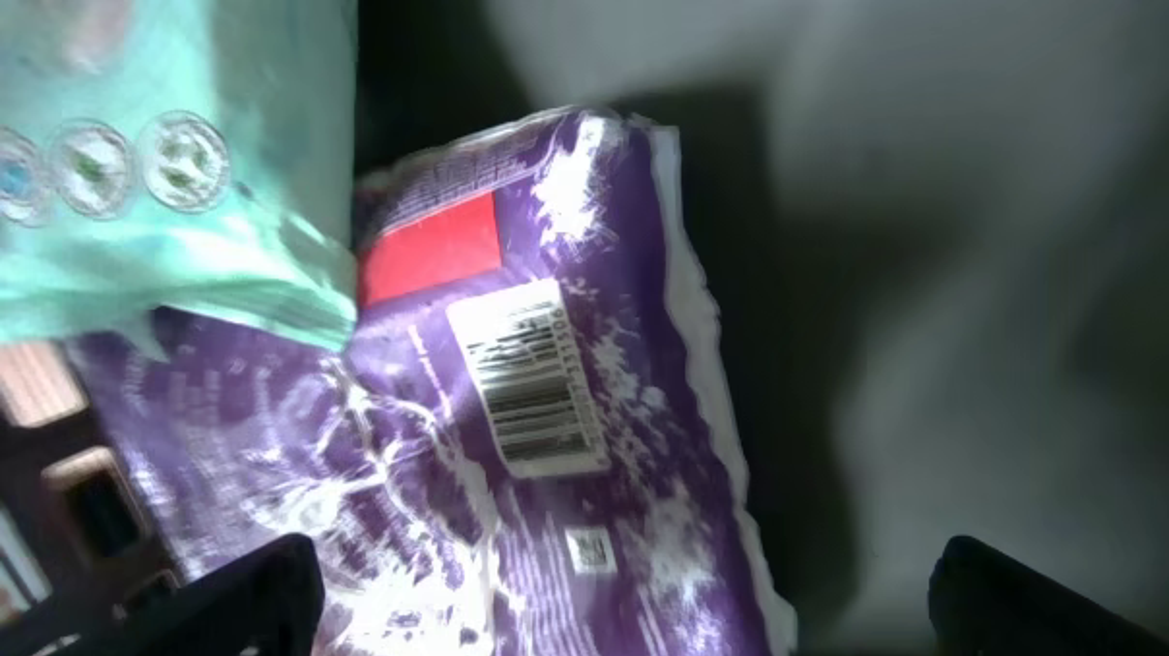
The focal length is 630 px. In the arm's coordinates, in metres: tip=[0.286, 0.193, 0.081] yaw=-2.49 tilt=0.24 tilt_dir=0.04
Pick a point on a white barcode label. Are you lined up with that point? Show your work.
White barcode label: at (509, 322)
Where the gripper would land: (636, 513)
Offset right in the picture ≈ -0.022 m
Offset up in the picture ≈ 0.033 m
Picture right, in the arm's axes = (cos(yaw), sin(yaw)) = (cos(-2.49), sin(-2.49)) = (-0.795, -0.606)
Picture up, in the arm's axes = (-sin(yaw), cos(yaw)) = (0.606, -0.795)
Move = offset right × picture right + offset up × picture up = -0.022 × (-0.795, -0.606) + 0.033 × (0.606, -0.795) = (0.037, -0.013) m
New position = tip + move = (0.286, 0.193) + (0.037, -0.013) = (0.323, 0.180) m
Distance to move = √(0.037² + (-0.013)²) = 0.039 m
Lined up (within 0.02 m)? 0.039 ≥ 0.02, so no
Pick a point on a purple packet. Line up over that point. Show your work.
Purple packet: at (496, 455)
Where the gripper would land: (636, 513)
Offset right in the picture ≈ -0.027 m
Offset up in the picture ≈ 0.008 m
Picture right, in the arm's axes = (cos(yaw), sin(yaw)) = (cos(-2.49), sin(-2.49)) = (-0.795, -0.606)
Picture up, in the arm's axes = (-sin(yaw), cos(yaw)) = (0.606, -0.795)
Move = offset right × picture right + offset up × picture up = -0.027 × (-0.795, -0.606) + 0.008 × (0.606, -0.795) = (0.026, 0.010) m
New position = tip + move = (0.286, 0.193) + (0.026, 0.010) = (0.312, 0.203) m
Distance to move = √(0.026² + 0.010²) = 0.028 m
Already lined up (within 0.02 m)? 0.028 ≥ 0.02, so no
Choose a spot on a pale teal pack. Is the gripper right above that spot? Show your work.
Pale teal pack: at (179, 97)
Where the gripper would land: (636, 513)
Offset right in the picture ≈ -0.075 m
Offset up in the picture ≈ 0.068 m
Picture right, in the arm's axes = (cos(yaw), sin(yaw)) = (cos(-2.49), sin(-2.49)) = (-0.795, -0.606)
Picture up, in the arm's axes = (-sin(yaw), cos(yaw)) = (0.606, -0.795)
Move = offset right × picture right + offset up × picture up = -0.075 × (-0.795, -0.606) + 0.068 × (0.606, -0.795) = (0.101, -0.009) m
New position = tip + move = (0.286, 0.193) + (0.101, -0.009) = (0.387, 0.184) m
Distance to move = √(0.101² + (-0.009)²) = 0.101 m
Lined up (within 0.02 m)? 0.101 ≥ 0.02, so no
